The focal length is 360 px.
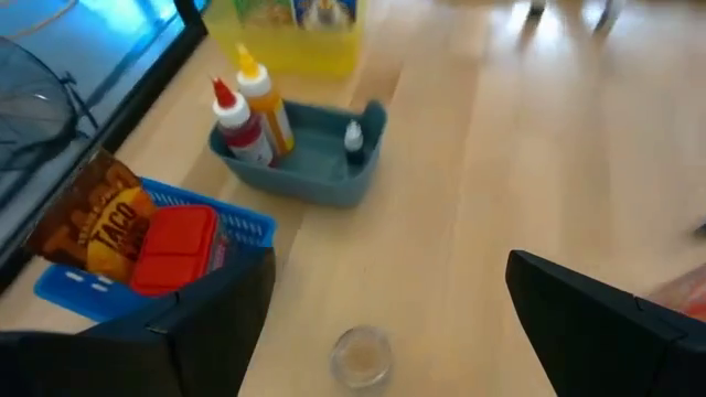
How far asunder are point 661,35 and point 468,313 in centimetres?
46.0

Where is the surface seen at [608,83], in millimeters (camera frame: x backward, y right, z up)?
(-418, 298, 141)

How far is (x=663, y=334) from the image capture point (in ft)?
0.194

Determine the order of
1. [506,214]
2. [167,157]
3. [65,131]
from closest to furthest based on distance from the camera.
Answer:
[506,214], [167,157], [65,131]

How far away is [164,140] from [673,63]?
2.015ft

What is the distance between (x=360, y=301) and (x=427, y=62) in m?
0.316

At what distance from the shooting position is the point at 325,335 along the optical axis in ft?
0.950

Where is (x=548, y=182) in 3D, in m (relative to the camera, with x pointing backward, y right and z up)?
(-0.352, 0.191, 0.019)

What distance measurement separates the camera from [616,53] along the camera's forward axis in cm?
44.4

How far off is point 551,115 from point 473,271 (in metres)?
0.215

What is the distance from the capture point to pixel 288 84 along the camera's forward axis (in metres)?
0.448

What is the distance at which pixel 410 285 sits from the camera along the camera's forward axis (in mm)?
307

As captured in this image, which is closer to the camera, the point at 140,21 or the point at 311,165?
the point at 311,165

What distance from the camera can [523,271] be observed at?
97mm

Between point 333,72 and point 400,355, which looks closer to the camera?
point 400,355

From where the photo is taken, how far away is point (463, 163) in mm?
369

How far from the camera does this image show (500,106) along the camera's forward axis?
40.8 centimetres
